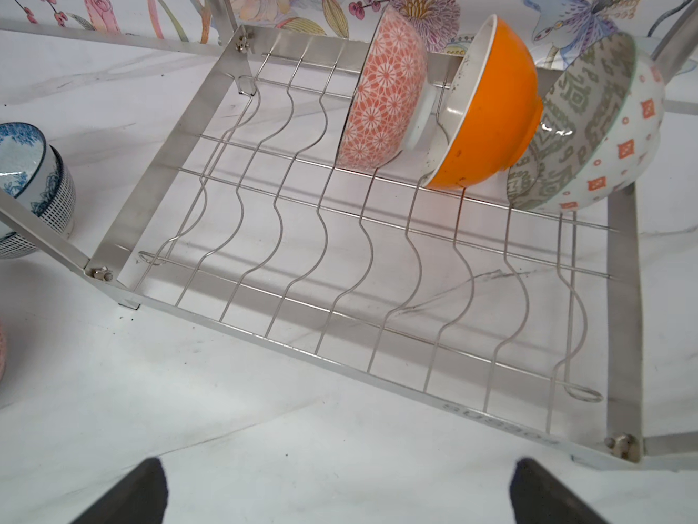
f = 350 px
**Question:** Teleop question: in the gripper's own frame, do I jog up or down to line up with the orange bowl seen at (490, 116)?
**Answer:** Move up.

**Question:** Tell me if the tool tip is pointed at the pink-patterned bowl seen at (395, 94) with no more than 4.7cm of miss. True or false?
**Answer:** False.

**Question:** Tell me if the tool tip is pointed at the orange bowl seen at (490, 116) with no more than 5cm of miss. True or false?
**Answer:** False.

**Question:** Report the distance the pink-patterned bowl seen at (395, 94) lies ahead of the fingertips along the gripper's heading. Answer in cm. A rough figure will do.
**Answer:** Something like 21cm.

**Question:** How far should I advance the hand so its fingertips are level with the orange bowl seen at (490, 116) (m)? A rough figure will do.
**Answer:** 0.18m ahead.

